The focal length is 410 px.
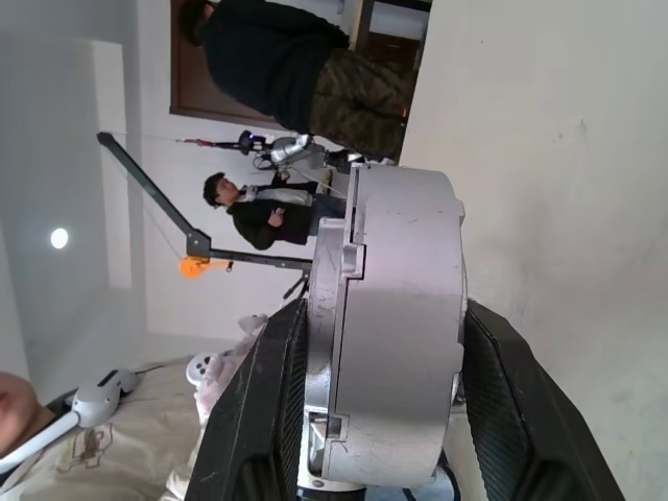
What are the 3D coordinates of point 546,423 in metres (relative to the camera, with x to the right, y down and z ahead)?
(0.034, 0.026, 0.063)

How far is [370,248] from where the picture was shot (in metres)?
0.086

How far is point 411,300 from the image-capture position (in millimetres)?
82

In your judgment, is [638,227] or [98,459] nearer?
[638,227]

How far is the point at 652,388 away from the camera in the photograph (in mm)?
155

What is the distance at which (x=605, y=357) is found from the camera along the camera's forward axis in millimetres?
179

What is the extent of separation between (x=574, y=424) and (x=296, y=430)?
0.046m

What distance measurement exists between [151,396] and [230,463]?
894mm

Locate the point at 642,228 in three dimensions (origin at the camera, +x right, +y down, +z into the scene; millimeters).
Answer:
(130, -11, 168)

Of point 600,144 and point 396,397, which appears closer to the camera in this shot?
point 396,397

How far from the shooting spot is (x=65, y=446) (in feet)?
2.455

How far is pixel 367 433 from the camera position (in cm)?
8.7

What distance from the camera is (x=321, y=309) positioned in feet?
0.302

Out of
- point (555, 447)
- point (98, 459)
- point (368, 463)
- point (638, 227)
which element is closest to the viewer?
point (555, 447)

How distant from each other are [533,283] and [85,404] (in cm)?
83.6

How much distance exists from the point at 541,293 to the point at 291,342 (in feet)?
0.651

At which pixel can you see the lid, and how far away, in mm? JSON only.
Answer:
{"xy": [332, 314], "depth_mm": 91}

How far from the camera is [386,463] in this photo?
0.298ft

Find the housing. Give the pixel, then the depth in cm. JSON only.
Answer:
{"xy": [391, 334], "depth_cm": 8.1}
